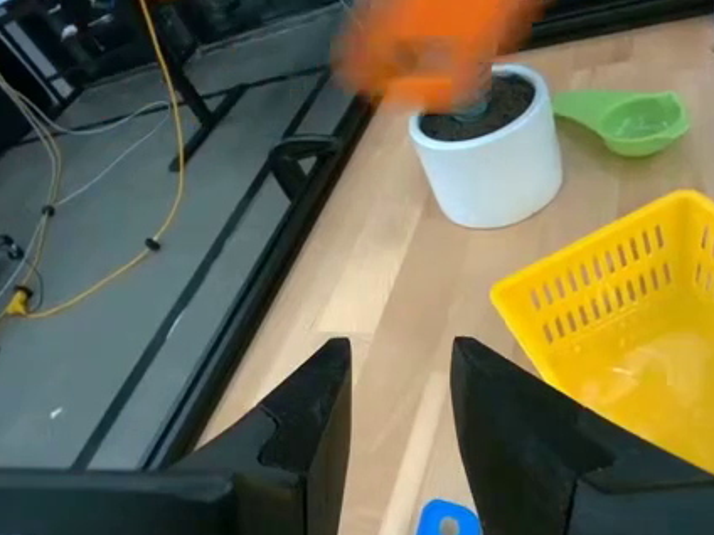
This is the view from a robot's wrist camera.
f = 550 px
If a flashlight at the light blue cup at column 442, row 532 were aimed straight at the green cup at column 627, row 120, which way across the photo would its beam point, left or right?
right
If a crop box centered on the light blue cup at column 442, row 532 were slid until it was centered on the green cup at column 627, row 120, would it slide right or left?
right
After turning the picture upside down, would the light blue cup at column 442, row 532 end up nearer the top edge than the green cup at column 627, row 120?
yes
